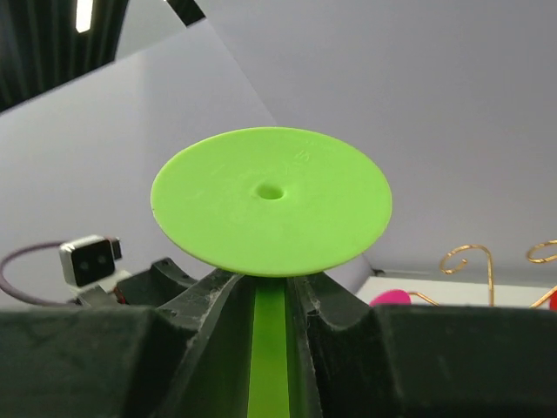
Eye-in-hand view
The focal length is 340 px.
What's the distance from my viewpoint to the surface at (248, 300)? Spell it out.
Nine centimetres
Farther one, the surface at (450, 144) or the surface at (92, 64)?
The surface at (92, 64)
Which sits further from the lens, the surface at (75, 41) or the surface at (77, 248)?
The surface at (75, 41)
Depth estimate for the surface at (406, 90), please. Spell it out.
Seventy centimetres
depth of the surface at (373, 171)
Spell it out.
Eleven centimetres
